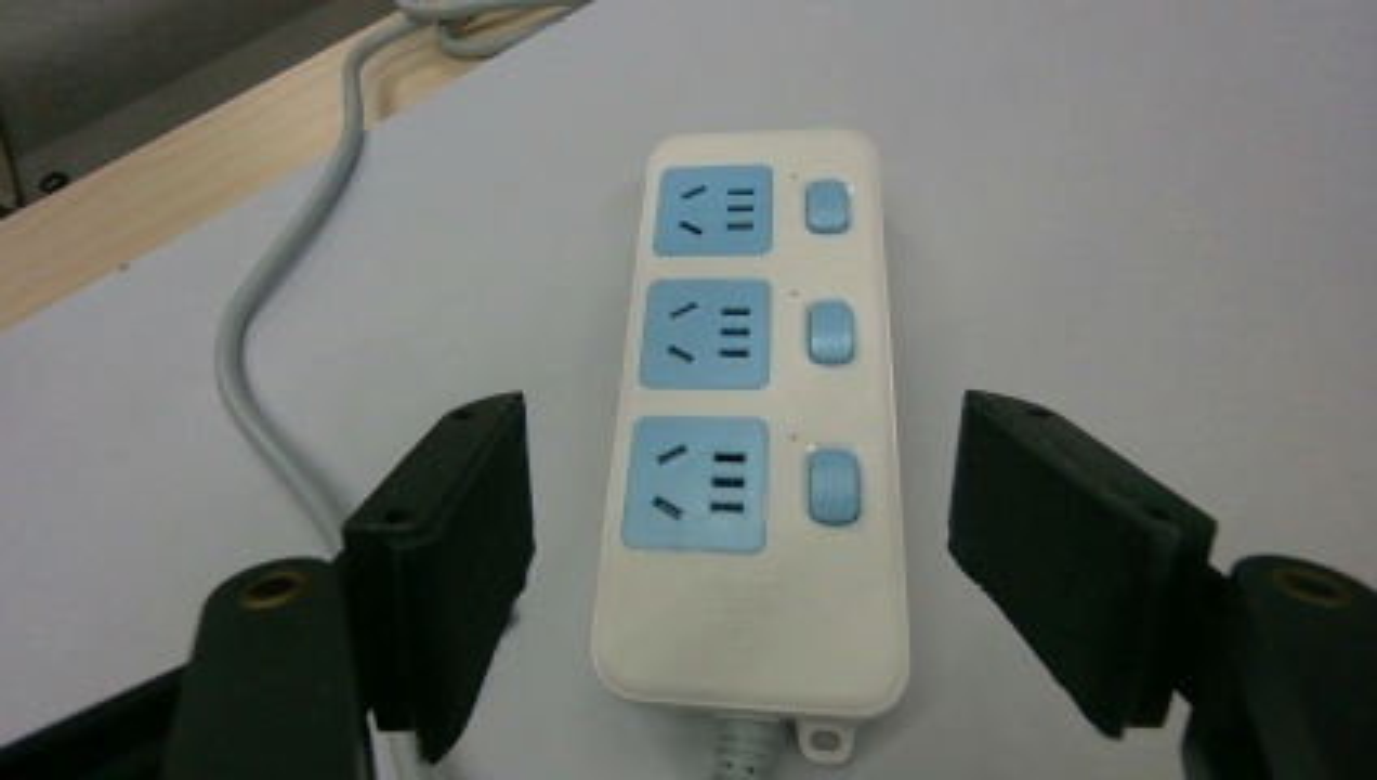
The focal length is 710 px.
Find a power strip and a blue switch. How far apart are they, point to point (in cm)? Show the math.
Power strip: pixel (751, 609), depth ≈ 15.8 cm
Blue switch: pixel (833, 469), depth ≈ 16.8 cm
Gap across the image ≈ 3.6 cm
Depth gap = 16.8 - 15.8 = 1.0 cm
Total distance = sqrt(gap across the image^2 + depth gap^2) = sqrt(3.6^2 + 1.0^2) = 3.7 cm
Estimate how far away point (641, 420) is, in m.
0.181
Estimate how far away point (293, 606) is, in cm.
6.3
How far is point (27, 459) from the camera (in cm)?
23.5
